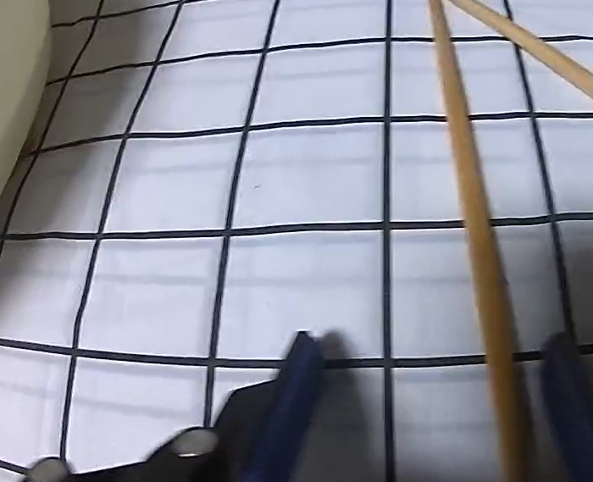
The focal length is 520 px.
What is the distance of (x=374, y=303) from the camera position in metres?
0.134

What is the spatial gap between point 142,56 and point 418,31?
0.374ft

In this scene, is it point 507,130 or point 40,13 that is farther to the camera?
point 40,13

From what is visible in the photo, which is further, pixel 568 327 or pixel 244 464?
pixel 568 327

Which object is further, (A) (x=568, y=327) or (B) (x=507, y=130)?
(B) (x=507, y=130)

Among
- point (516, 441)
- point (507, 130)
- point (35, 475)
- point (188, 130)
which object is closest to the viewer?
point (35, 475)

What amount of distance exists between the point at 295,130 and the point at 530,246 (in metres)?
0.082

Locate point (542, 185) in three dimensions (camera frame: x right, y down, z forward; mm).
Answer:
(70, -16, 137)

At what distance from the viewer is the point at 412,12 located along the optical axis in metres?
0.183

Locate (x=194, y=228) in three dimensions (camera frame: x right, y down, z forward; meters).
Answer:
(-0.031, -0.004, 0.158)

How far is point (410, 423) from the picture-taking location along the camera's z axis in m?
0.117

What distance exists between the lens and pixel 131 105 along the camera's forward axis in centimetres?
19.0

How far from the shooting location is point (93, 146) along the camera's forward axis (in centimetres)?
18.5

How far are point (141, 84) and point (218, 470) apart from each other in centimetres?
15.9

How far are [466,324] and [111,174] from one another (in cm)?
12.8

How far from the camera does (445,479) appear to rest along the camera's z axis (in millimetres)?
109

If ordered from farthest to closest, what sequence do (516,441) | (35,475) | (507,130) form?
(507,130)
(516,441)
(35,475)

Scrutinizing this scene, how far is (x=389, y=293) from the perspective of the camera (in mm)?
134

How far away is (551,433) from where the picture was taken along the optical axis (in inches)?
4.20

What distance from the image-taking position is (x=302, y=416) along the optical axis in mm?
100

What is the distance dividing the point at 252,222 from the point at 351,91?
0.056 metres

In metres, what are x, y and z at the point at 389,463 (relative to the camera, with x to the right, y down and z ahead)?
(0.020, 0.053, 0.114)

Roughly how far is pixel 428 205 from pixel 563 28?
96 mm
